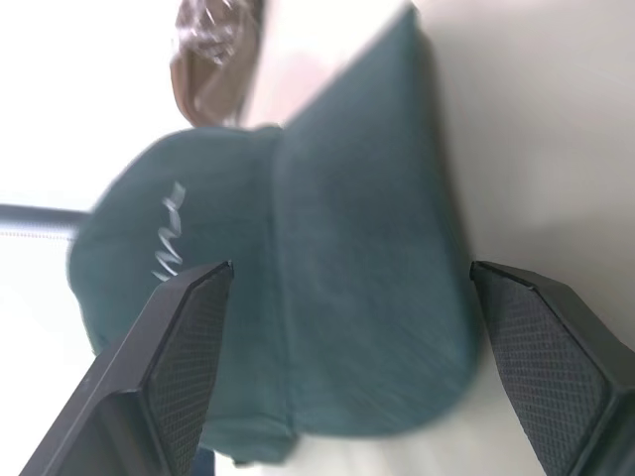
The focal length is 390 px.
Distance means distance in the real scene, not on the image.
- distance from the spot at (304, 260) to the spot at (561, 308)?
- 80 mm
- Say the depth of the spot at (548, 420).
- 71 mm
- How far away does the spot at (274, 378) sit from the point where this was shot?
- 164 mm
- Would you say the spot at (111, 185) or the spot at (561, 308) is farther from the camera?
- the spot at (111, 185)
